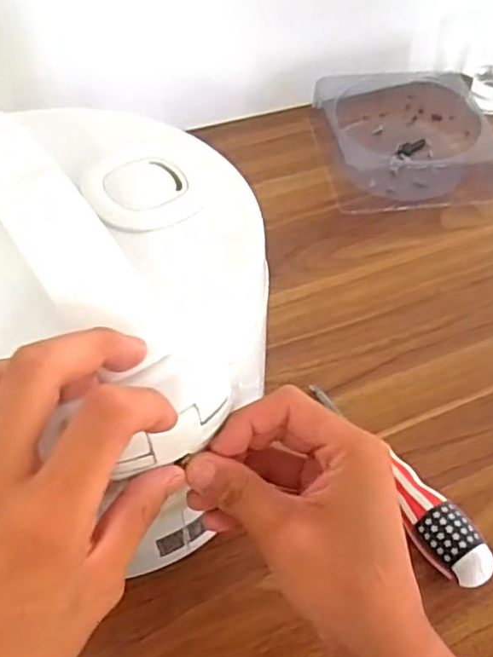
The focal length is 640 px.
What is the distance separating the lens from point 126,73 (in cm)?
67.2

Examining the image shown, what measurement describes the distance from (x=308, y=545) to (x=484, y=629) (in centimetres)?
19.7

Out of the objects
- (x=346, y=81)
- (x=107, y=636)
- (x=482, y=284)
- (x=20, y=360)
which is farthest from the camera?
(x=346, y=81)

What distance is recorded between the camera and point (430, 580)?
1.264ft

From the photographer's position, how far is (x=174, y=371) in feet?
0.85

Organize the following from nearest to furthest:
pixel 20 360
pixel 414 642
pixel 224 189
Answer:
1. pixel 20 360
2. pixel 414 642
3. pixel 224 189

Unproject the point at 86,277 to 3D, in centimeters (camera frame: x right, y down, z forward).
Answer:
(-6.2, -1.9, 26.0)

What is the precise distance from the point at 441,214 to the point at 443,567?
0.39 m

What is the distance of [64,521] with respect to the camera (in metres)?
0.20

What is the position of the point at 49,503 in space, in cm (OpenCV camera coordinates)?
(-6.1, 5.5, 19.9)

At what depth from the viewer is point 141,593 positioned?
39.5 cm

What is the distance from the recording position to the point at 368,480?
10.32 inches

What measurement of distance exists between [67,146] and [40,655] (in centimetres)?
24.4

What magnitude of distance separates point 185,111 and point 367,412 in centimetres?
40.5

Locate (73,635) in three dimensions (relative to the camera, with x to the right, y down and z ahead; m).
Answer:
(-0.059, 0.105, 0.213)

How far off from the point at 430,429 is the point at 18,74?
0.48 meters

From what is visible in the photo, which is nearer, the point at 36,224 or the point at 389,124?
the point at 36,224

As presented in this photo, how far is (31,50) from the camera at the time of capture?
626 millimetres

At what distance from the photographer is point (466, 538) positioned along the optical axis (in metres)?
0.38

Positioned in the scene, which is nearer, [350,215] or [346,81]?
[350,215]

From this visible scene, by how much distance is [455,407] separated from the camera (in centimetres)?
48.8

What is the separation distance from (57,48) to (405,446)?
480 millimetres
